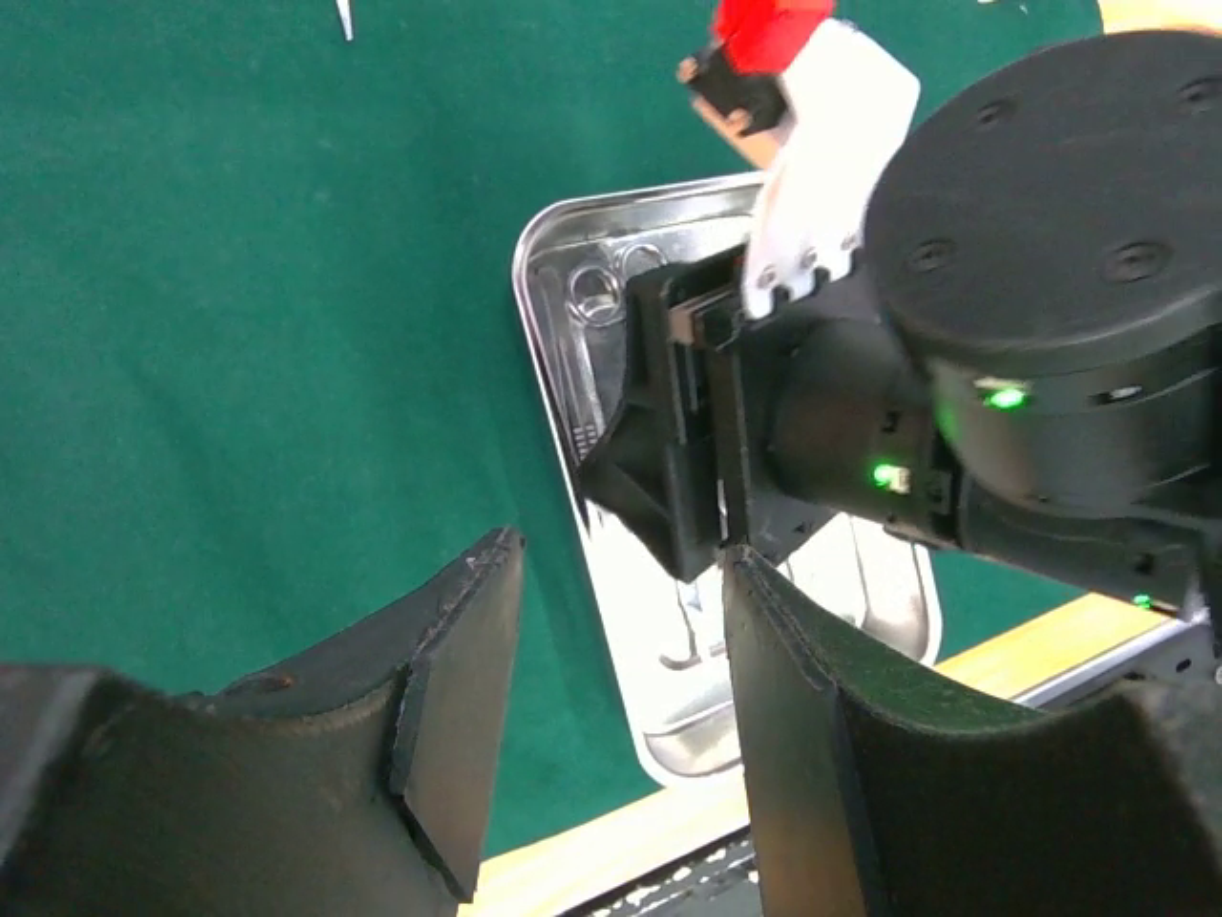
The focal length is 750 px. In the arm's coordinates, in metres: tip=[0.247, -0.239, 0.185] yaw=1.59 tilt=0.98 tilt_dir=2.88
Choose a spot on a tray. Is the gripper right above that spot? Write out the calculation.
Tray: at (583, 247)
Spot straight below the gripper: (465, 527)
Offset right in the picture ≈ 0.045 m
Offset up in the picture ≈ 0.122 m
Picture right, in the arm's axes = (cos(yaw), sin(yaw)) = (cos(1.59), sin(1.59)) = (-0.019, 1.000)
Picture up, in the arm's axes = (-sin(yaw), cos(yaw)) = (-1.000, -0.019)
Move = offset right × picture right + offset up × picture up = 0.045 × (-0.019, 1.000) + 0.122 × (-1.000, -0.019) = (-0.123, 0.043) m
New position = tip + move = (0.247, -0.239) + (-0.123, 0.043) = (0.124, -0.196) m
Length of the move = √((-0.123)² + 0.043²) = 0.130 m
Lined up (within 0.02 m)? 0.130 ≥ 0.02, so no
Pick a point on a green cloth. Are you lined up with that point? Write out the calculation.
Green cloth: at (270, 405)
Spot straight below the gripper: (465, 527)
Offset right in the picture ≈ -0.076 m
Offset up in the picture ≈ 0.044 m
Picture right, in the arm's axes = (cos(yaw), sin(yaw)) = (cos(1.59), sin(1.59)) = (-0.019, 1.000)
Picture up, in the arm's axes = (-sin(yaw), cos(yaw)) = (-1.000, -0.019)
Move = offset right × picture right + offset up × picture up = -0.076 × (-0.019, 1.000) + 0.044 × (-1.000, -0.019) = (-0.043, -0.077) m
New position = tip + move = (0.247, -0.239) + (-0.043, -0.077) = (0.204, -0.316) m
Length of the move = √((-0.043)² + (-0.077)²) = 0.088 m
Lined up (within 0.02 m)? 0.088 ≥ 0.02, so no
